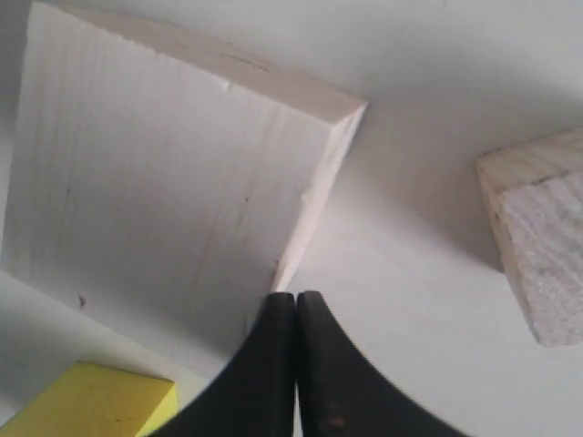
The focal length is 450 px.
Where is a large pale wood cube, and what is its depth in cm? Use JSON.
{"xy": [174, 174], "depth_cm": 11.3}
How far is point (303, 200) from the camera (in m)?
0.107
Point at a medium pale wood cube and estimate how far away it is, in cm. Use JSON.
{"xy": [539, 247], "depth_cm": 12.2}
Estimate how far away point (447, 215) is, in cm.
17.6
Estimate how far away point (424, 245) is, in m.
0.182
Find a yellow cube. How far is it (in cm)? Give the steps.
Location: (92, 401)
Edge pixels: (35, 399), (177, 399)
Span in the image = 177 - 35 = 142 px
Actual span ≈ 7.0 cm
Depth = focal length * actual span / span in the image = 450 * 7.0 / 142 = 22.2 cm
